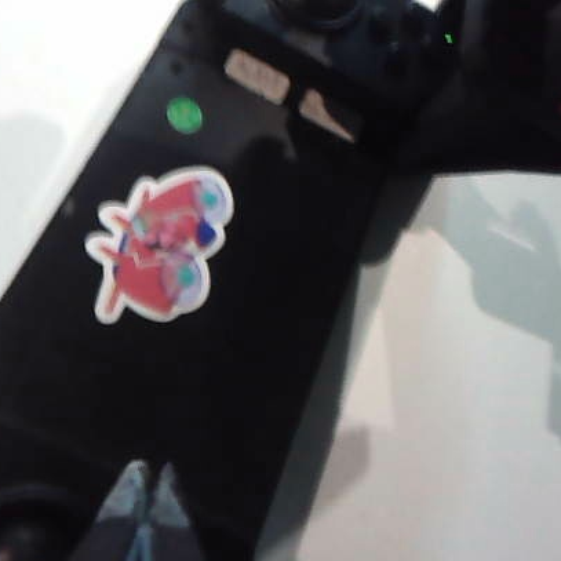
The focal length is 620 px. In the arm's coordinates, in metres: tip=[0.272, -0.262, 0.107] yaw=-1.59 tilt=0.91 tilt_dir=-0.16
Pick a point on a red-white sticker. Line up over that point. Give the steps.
Red-white sticker: pixel (161, 237)
Where the gripper would land: (120, 496)
Error right in the image ≈ 0.005 m
Error up in the image ≈ 0.062 m
Image right, in the arm's axes = (cos(yaw), sin(yaw)) = (cos(-1.59), sin(-1.59)) = (-0.019, -1.000)
Image up, in the arm's axes = (-sin(yaw), cos(yaw)) = (1.000, -0.019)
Move = error right * image right + error up * image up = 0.005 * (-0.019, -1.000) + 0.062 * (1.000, -0.019) = (0.062, -0.006) m
New position = tip + move = (0.272, -0.262) + (0.062, -0.006) = (0.334, -0.268) m
Distance to move = sqrt(0.062^2 + (-0.006)^2) = 0.062 m
Lined up to begin with (within 0.02 m)? 0.062 >= 0.02, so no
